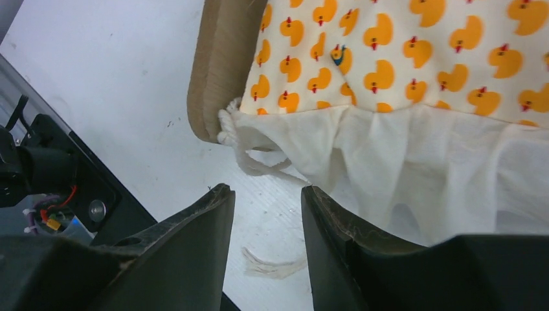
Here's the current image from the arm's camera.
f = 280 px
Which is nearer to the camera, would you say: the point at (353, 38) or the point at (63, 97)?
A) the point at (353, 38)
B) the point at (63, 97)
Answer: A
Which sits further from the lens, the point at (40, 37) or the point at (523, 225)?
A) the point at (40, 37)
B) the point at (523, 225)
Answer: A
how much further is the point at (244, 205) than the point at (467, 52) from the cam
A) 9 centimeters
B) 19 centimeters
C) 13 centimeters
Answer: B
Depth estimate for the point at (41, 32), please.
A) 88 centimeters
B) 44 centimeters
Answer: B
